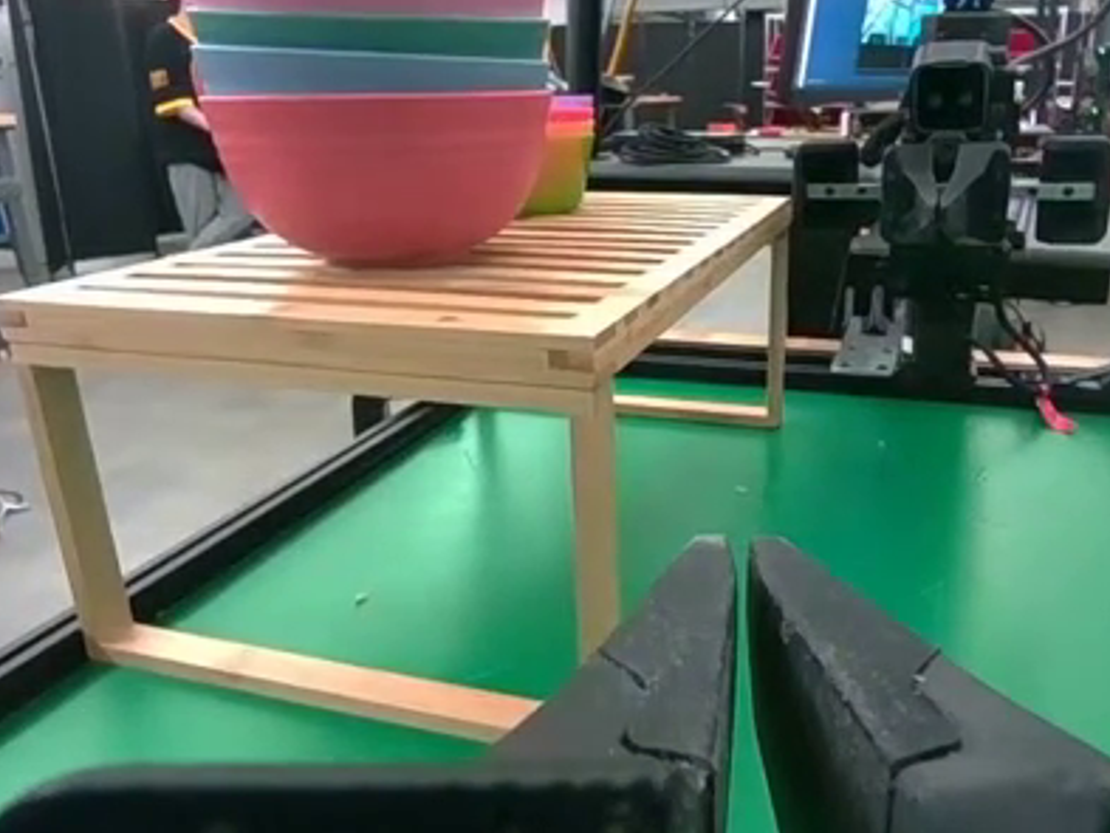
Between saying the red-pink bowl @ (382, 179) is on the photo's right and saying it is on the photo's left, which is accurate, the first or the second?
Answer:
the second
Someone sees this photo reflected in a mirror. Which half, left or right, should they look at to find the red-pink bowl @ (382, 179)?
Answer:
right
